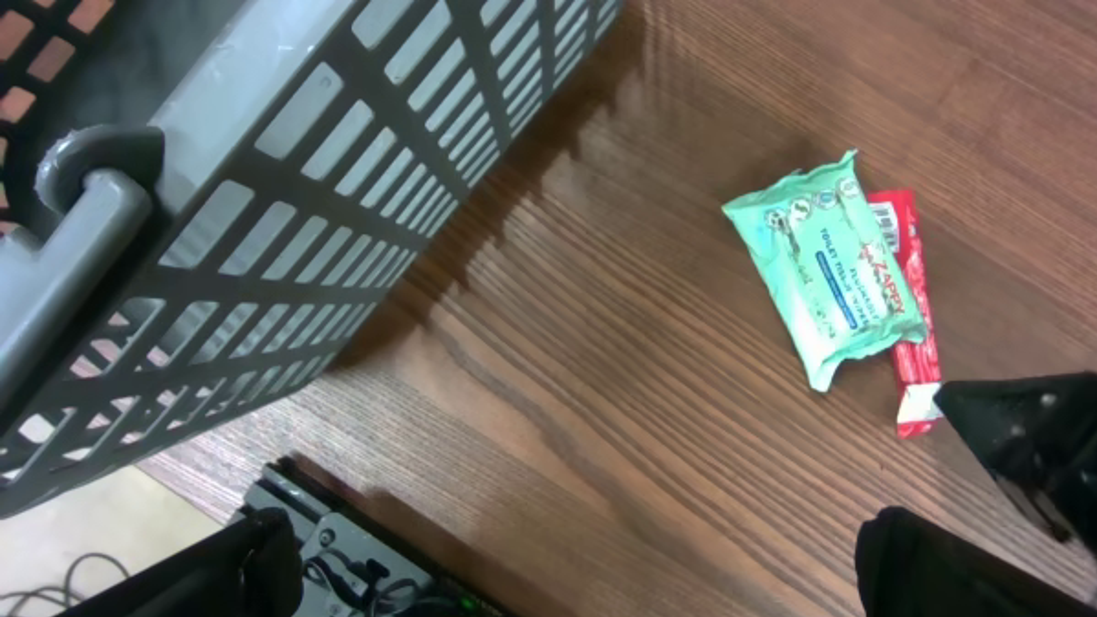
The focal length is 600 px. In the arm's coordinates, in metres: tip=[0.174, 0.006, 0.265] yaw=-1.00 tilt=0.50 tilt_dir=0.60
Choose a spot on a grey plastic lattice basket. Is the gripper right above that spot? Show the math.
Grey plastic lattice basket: pixel (336, 108)
Spot straight below the gripper: (593, 403)
Offset right in the image ≈ -0.067 m
Offset up in the image ≈ 0.094 m
Image right, in the arm's axes = (cos(yaw), sin(yaw)) = (cos(-1.00), sin(-1.00)) = (0.540, -0.841)
Image up, in the arm's axes = (-sin(yaw), cos(yaw)) = (0.841, 0.540)
Move = offset right × image right + offset up × image up = -0.067 × (0.540, -0.841) + 0.094 × (0.841, 0.540) = (0.043, 0.107) m
Goal = tip + move = (0.174, 0.006) + (0.043, 0.107) = (0.217, 0.113) m
Distance to move = √(0.043² + 0.107²) = 0.115 m
Lined up (within 0.02 m)? 0.115 ≥ 0.02, so no
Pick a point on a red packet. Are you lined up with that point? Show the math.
Red packet: pixel (892, 204)
Spot straight below the gripper: (593, 403)
Offset right in the image ≈ 0.186 m
Offset up in the image ≈ 0.125 m
Image right, in the arm's axes = (cos(yaw), sin(yaw)) = (cos(-1.00), sin(-1.00)) = (0.540, -0.841)
Image up, in the arm's axes = (-sin(yaw), cos(yaw)) = (0.841, 0.540)
Move = offset right × image right + offset up × image up = 0.186 × (0.540, -0.841) + 0.125 × (0.841, 0.540) = (0.206, -0.089) m
Goal = tip + move = (0.174, 0.006) + (0.206, -0.089) = (0.380, -0.083) m
Distance to move = √(0.206² + (-0.089)²) = 0.224 m
Lined up (within 0.02 m)? 0.224 ≥ 0.02, so no
